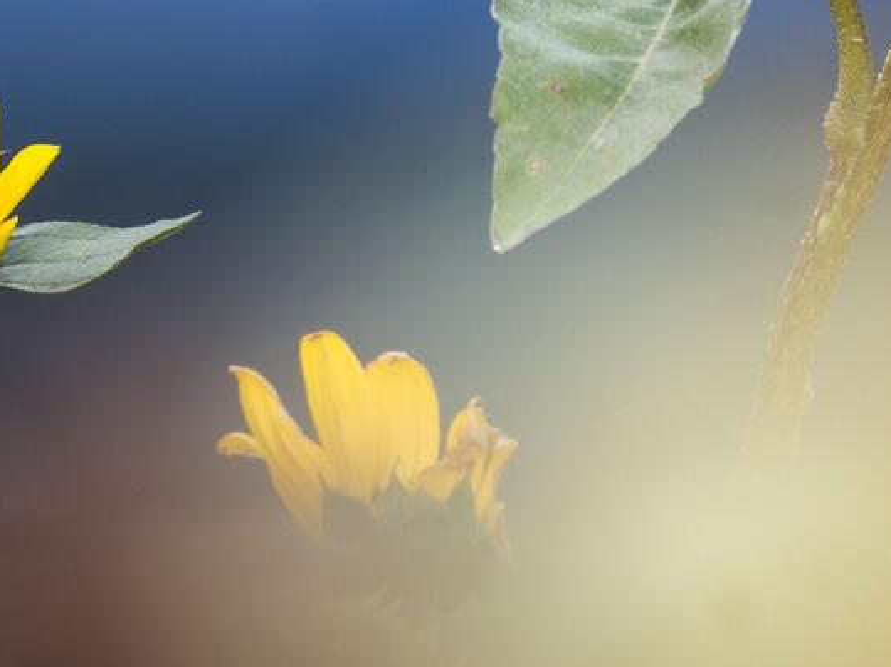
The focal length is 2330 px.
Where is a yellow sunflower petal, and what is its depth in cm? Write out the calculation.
Pixel: (345, 415)
Edge pixels: (318, 331), (370, 499)
Size in pixels = sqrt((370 - 318)^2 + (499 - 331)^2) = 176 px
Physical size: about 3.1 cm
Distance = focal length * physical size / size in pixels = 2330 * 3.1 / 176 = 41.0 cm
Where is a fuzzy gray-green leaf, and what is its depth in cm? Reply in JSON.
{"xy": [69, 254], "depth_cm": 42.4}
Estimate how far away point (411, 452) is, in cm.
41.7
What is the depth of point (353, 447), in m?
0.418
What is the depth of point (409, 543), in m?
0.419
